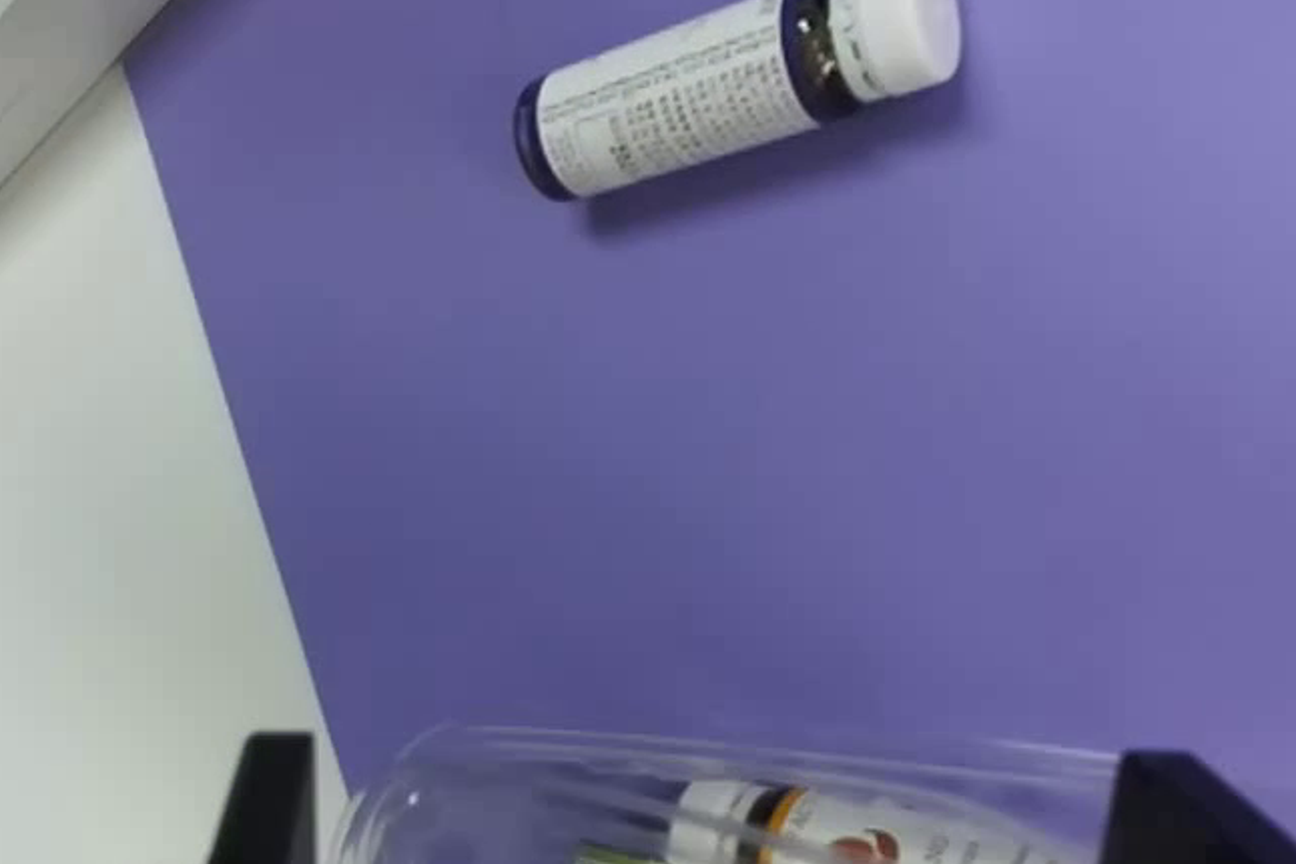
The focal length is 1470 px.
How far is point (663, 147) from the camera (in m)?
0.27
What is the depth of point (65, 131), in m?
0.41
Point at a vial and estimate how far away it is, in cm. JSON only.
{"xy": [841, 41], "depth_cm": 24.4}
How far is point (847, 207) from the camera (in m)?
0.27
